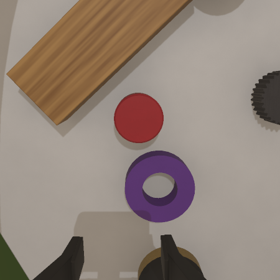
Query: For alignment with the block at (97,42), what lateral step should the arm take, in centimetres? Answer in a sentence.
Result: For the fingers to line up with the block at (97,42), the hand should shift 2 centimetres to the left.
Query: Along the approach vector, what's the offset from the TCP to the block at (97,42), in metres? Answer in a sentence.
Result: For the fingertips to be even with the block at (97,42), the arm must advance 0.08 metres.
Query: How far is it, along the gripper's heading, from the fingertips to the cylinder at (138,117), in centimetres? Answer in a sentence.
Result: The remaining forward travel before the fingers are even with the cylinder at (138,117) is 9 centimetres.
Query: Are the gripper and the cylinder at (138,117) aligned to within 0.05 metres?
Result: No
